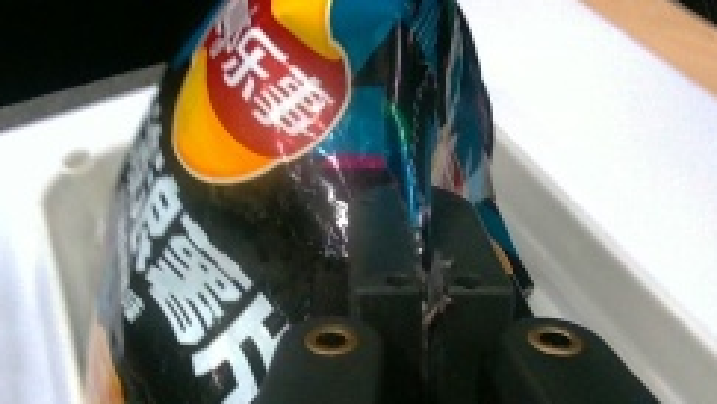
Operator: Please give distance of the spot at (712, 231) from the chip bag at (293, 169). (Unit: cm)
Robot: 25.8 centimetres
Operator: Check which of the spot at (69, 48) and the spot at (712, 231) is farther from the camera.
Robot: the spot at (69, 48)
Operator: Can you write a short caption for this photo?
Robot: A gripper grabs a bag of chips from a white tray.
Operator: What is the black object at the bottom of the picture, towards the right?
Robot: It is a robot-style gripper with two black jaws.
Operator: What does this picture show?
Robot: A black gripper is closed on the edge of a shiny black and blue Lay's potato chip bag with Chinese lettering, which sits in a white tray on a white surface.
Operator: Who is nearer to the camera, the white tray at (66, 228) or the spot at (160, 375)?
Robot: the spot at (160, 375)
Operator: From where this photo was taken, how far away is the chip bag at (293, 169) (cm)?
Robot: 11.1 centimetres
